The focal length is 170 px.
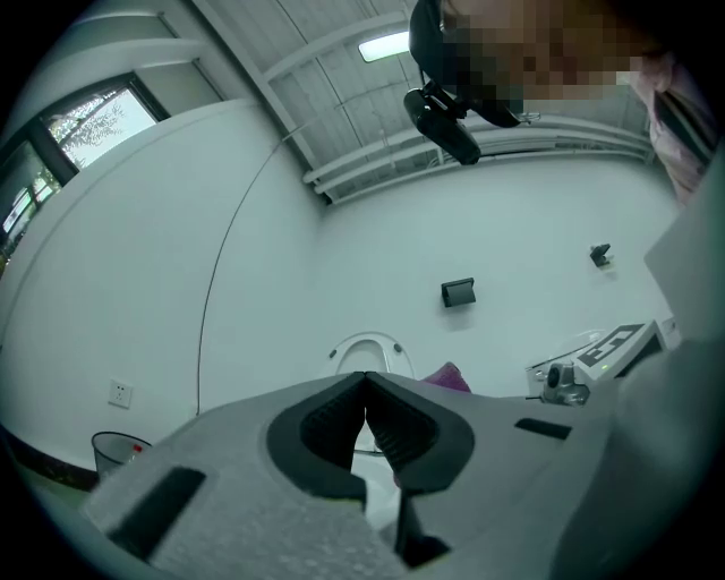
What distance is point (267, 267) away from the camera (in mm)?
1066

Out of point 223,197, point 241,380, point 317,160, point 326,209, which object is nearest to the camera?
point 241,380

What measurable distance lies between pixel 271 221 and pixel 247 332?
2.754ft

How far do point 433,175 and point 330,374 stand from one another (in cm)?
211.5

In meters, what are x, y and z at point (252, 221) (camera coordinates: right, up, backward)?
(-0.749, 0.453, -0.996)

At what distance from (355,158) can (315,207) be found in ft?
2.40

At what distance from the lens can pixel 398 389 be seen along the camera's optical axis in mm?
83

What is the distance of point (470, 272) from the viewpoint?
95.2 cm

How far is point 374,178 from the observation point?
6.769ft

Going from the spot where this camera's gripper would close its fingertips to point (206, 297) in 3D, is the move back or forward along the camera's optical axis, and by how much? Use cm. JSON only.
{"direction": "forward", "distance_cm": 53.9}

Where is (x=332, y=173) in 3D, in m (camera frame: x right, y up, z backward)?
(-0.373, 1.414, -1.862)

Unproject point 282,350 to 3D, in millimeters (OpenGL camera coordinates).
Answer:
(-518, -405, -1011)

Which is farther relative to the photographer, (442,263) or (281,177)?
(281,177)

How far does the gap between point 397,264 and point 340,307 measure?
507 millimetres

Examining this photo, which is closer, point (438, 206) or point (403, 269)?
point (403, 269)

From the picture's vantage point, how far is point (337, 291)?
1.29m

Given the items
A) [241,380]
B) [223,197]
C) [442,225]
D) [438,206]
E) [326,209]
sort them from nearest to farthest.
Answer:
[241,380] → [223,197] → [442,225] → [438,206] → [326,209]

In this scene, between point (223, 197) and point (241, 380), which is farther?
point (223, 197)

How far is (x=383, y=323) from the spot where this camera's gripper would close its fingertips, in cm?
92.7

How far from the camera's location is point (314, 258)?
161.9cm

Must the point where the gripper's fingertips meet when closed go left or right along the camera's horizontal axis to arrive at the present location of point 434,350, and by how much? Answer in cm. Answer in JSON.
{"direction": "right", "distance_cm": 36.7}

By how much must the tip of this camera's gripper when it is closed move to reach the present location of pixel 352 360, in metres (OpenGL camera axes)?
(-0.047, -0.235, -0.536)

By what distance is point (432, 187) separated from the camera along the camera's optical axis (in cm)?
151.9

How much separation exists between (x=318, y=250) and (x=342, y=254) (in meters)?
0.33

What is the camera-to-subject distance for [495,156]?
51.51 inches

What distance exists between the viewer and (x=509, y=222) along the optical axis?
99.2cm

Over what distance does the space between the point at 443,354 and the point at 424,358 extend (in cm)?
10.2
